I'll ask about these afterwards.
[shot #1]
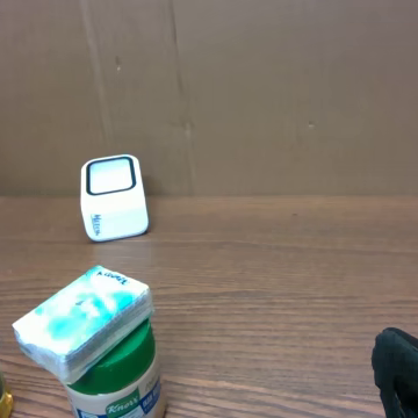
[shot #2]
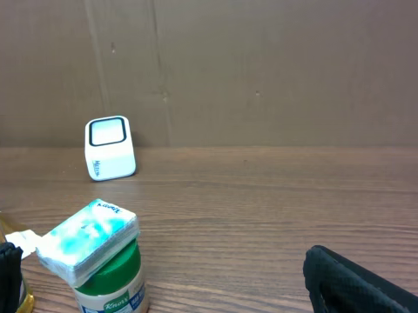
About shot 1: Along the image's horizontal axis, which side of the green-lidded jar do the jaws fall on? right
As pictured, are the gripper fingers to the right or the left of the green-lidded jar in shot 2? right
